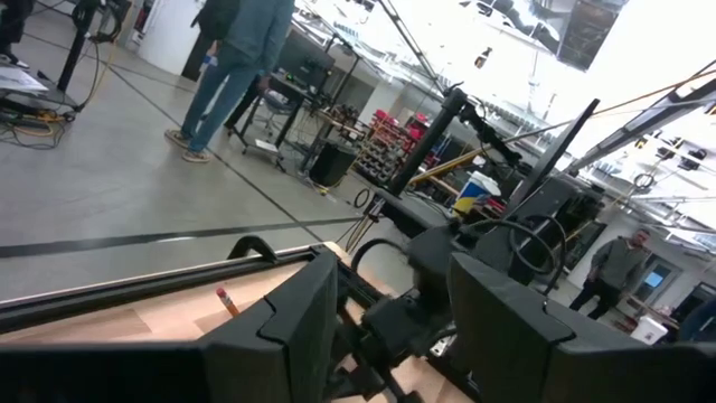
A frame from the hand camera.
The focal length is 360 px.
the spot at pixel (x=349, y=343) range from camera - 1.2 ft
far object the spot at pixel (x=43, y=232) vs the spot at pixel (x=172, y=234) - the spot at pixel (x=172, y=234)
the spot at pixel (x=74, y=143) camera distance - 7.0 ft
the spot at pixel (x=172, y=234) to the spot at pixel (x=349, y=343) straight line - 5.9 ft
true distance the spot at pixel (x=49, y=241) to the spot at pixel (x=43, y=232) - 0.2 ft
